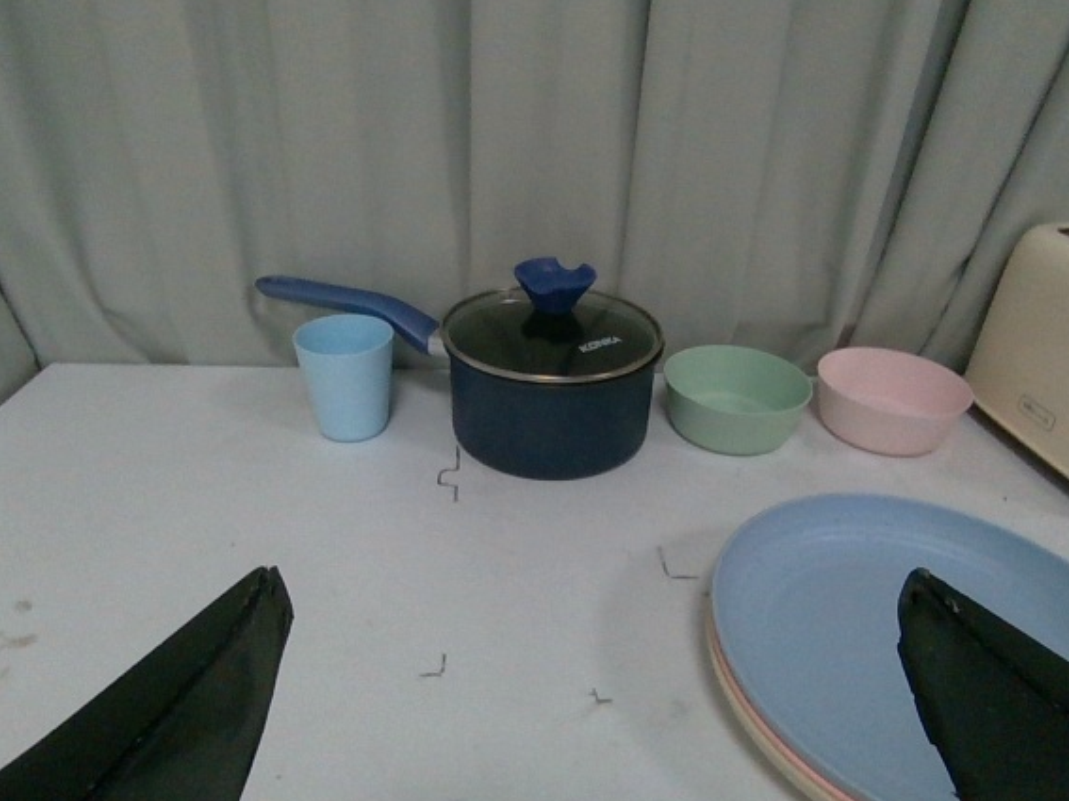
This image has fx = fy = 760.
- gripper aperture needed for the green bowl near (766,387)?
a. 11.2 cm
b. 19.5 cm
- a
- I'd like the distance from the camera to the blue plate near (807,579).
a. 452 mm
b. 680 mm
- a
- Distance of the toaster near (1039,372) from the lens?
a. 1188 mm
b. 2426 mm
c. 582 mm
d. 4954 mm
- c
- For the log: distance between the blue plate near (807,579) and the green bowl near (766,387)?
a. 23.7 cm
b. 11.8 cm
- a
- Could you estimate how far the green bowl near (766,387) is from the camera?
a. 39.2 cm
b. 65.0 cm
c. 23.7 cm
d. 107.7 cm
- b
